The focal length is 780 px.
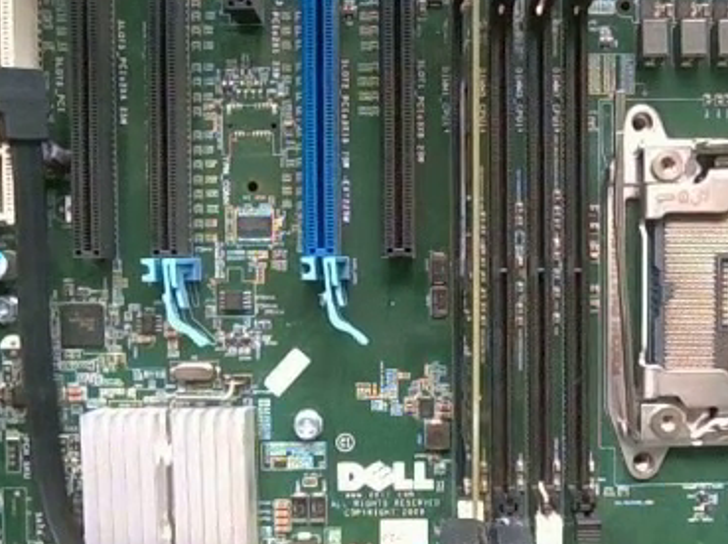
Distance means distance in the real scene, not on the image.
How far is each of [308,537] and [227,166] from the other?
0.343 feet

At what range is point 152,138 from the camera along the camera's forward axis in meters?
0.216

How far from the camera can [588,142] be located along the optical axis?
0.211 metres

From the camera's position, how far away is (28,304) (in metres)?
0.213

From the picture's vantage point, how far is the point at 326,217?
0.210 metres

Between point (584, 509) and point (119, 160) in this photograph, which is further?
point (119, 160)

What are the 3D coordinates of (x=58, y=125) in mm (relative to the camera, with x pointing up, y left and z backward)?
(40, 83, -222)

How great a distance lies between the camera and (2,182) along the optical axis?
0.688 feet

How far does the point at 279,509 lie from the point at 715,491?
0.122m

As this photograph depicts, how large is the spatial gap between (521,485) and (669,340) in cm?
5.7

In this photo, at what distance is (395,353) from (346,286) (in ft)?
0.075

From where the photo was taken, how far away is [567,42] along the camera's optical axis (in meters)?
0.209

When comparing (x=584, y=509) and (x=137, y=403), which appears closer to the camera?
(x=584, y=509)

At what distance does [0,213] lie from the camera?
208 millimetres

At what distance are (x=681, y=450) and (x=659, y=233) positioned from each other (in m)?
0.061

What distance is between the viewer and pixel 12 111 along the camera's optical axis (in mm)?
200

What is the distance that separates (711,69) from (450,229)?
3.35 inches

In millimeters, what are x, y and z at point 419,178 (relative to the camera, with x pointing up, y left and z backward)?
(26, -15, -214)

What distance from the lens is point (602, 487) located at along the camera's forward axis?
210mm

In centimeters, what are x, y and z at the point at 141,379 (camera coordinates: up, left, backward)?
(-3.0, 6.1, -22.0)
